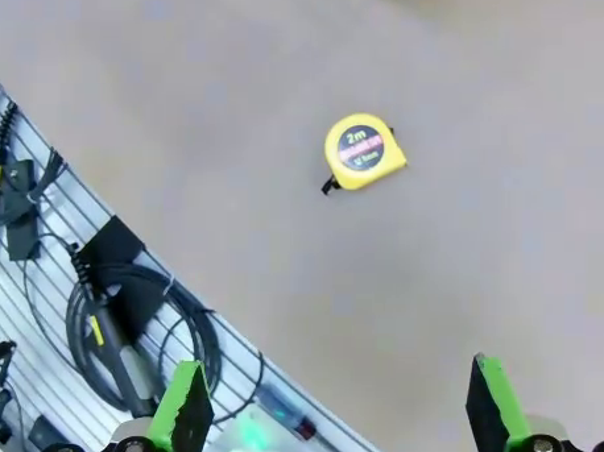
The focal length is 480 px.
[INFO] the round yellow tape measure z-depth (meters): 0.39
[INFO] width of the round yellow tape measure (meters): 0.06
